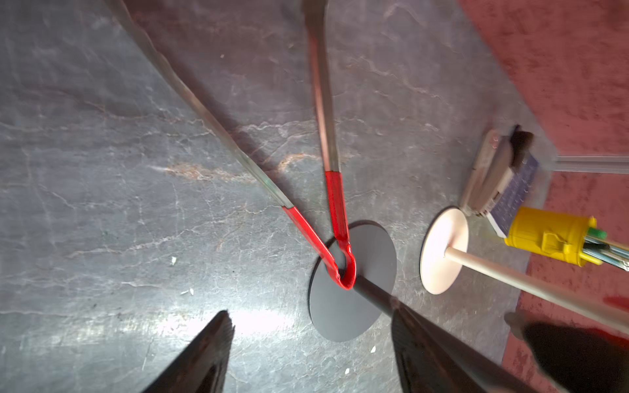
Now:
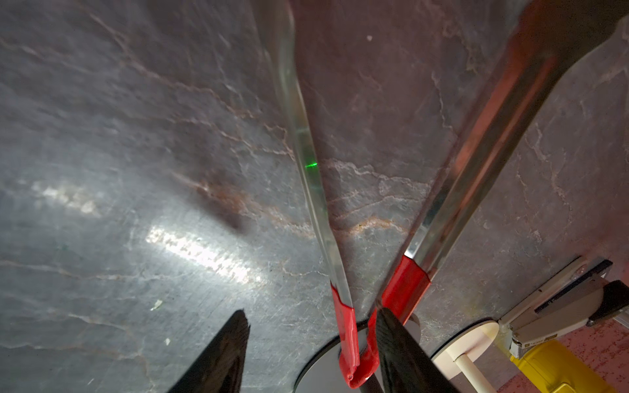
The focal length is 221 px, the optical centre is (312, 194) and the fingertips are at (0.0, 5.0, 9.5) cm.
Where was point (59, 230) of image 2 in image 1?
[101, 222]
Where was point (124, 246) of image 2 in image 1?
[139, 222]
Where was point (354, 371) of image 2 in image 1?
[338, 272]
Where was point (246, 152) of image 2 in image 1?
[186, 140]
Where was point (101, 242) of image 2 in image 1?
[125, 223]
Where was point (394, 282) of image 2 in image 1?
[329, 192]
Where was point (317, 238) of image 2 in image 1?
[257, 180]
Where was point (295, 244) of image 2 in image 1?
[245, 189]
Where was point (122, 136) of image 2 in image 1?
[116, 154]
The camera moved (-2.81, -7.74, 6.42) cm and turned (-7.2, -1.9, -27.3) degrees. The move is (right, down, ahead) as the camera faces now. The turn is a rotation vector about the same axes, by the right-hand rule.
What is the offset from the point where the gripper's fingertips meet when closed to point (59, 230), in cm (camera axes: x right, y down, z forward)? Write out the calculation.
In image 1: (101, 222)
Lens distortion: small
With the camera's turn undone = (101, 222) rotated by (7.2, 1.9, 27.3) degrees = (127, 98)
Shift in y = 98 - 230 = -132 px
Pixels from centre = 98 - 194 = -96 px
Depth = (focal length * move down - pixels from centre * move ahead) / shift = (221 * (-7.74) - (-96) * 6.42) / (-132) = (-1710.54 - (-616.32)) / (-132) = -1094.22 / (-132) = 8.3 cm
Right of the camera ≈ -9.5 cm
Down from the camera ≈ 1.2 cm
From the fingertips = (right, down, depth) - fingertips = (-9.5, 1.2, 8.3) - (0.0, 5.0, 9.5) = (-9.5, -3.8, -1.2) cm
Between the fingers? no
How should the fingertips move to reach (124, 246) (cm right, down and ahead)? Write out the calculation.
In image 1: (139, 222)
Lens distortion: small
With the camera's turn undone = (139, 222) rotated by (7.2, 1.9, 27.3) degrees = (161, 115)
Shift in y = 115 - 246 = -131 px
Pixels from centre = 115 - 194 = -79 px
Depth = (focal length * move down - pixels from centre * move ahead) / shift = (221 * (-7.74) - (-79) * 6.42) / (-131) = (-1710.54 - (-507.18)) / (-131) = -1203.36 / (-131) = 9.2 cm
Right of the camera ≈ -7.8 cm
Down from the camera ≈ 2.0 cm
From the fingertips = (right, down, depth) - fingertips = (-7.8, 2.0, 9.2) - (0.0, 5.0, 9.5) = (-7.8, -3.0, -0.3) cm
Between the fingers? no
